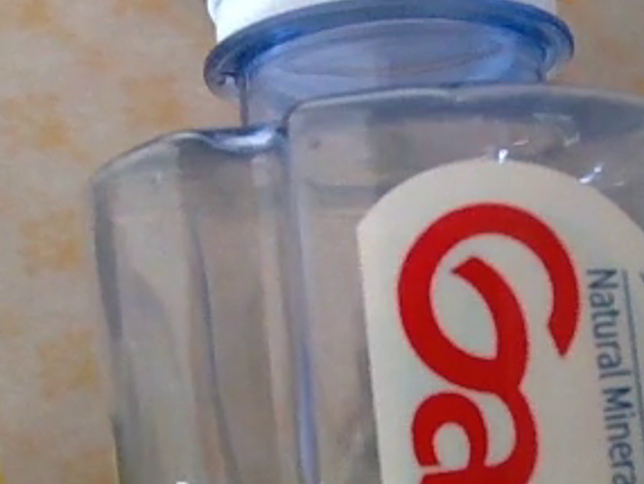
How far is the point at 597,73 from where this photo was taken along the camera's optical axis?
62.5 centimetres

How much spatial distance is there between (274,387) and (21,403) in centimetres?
70.6

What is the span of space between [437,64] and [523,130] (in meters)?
0.014

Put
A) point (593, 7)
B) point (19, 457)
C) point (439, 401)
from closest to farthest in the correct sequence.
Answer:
1. point (439, 401)
2. point (593, 7)
3. point (19, 457)

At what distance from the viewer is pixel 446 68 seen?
0.224 feet

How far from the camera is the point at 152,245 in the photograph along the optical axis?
0.204ft

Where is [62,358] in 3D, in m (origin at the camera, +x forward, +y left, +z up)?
(0.730, 0.201, -0.092)

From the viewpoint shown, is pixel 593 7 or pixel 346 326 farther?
pixel 593 7

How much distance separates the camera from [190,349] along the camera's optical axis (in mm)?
60

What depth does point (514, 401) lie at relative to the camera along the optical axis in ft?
0.169

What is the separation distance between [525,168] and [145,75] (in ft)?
2.440

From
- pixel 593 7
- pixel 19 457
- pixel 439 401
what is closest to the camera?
pixel 439 401

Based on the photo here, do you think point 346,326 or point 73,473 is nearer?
point 346,326

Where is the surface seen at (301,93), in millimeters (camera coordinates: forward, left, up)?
(70, 1, 11)

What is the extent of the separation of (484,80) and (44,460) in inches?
28.09

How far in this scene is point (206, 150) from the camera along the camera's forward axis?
0.062m

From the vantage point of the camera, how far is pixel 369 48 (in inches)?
2.71

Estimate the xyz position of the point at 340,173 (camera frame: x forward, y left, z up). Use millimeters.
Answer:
(57, -1, 4)

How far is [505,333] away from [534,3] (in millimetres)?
32

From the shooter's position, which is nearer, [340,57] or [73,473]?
[340,57]

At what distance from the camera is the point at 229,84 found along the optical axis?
7.9 cm

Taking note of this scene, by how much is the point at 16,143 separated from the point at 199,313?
0.705 meters

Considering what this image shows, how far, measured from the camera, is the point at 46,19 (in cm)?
73.8
